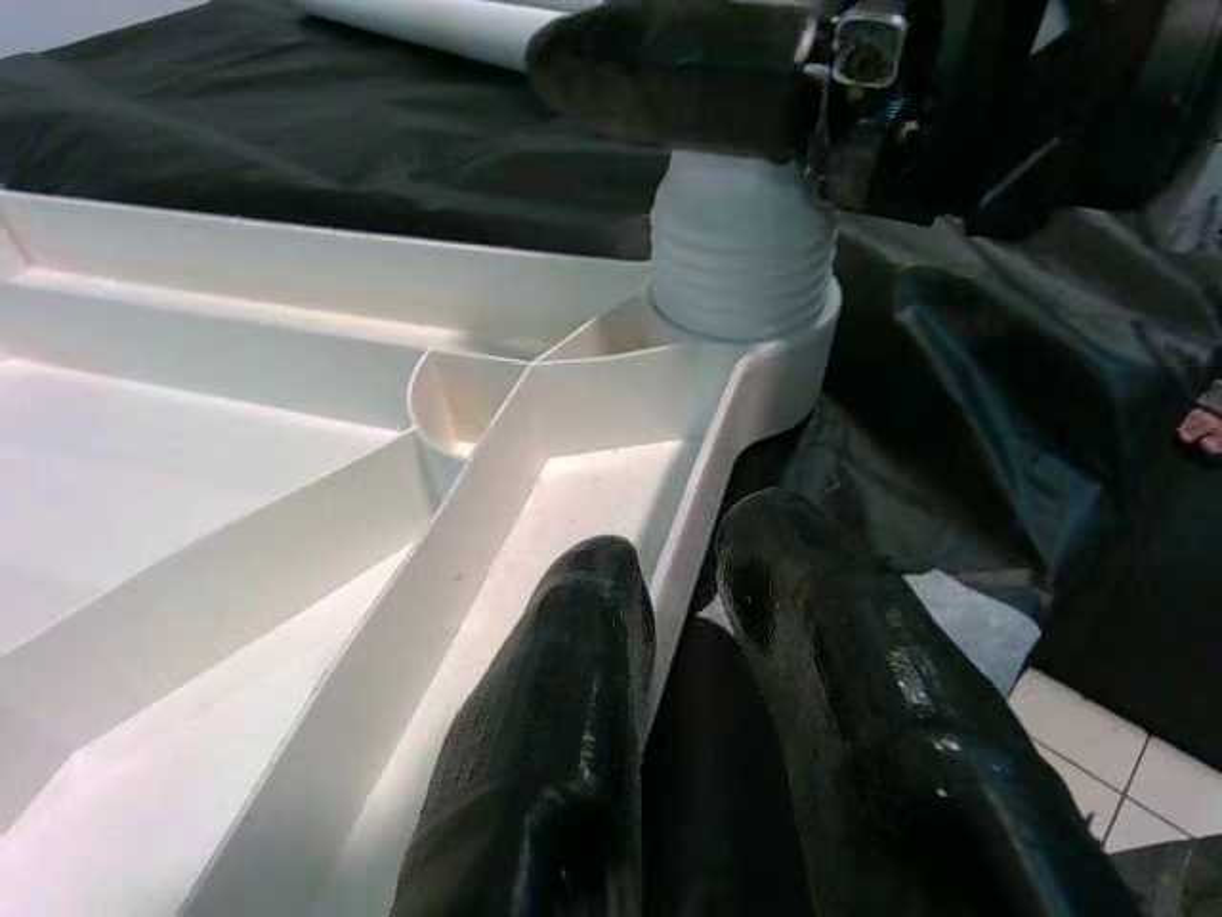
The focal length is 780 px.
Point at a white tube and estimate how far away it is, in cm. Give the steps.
Location: (745, 234)
Opposite edges: (653, 240), (831, 260)
Apparent size = √((831 - 653)² + (260 - 240)²) = 179 px
Physical size ≈ 4.4 cm
Distance = focal length · physical size / apparent size = 780 · 4.4 / 179 = 19.2 cm
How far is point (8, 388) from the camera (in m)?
0.24
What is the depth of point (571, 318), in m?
0.23
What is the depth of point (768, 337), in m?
0.19
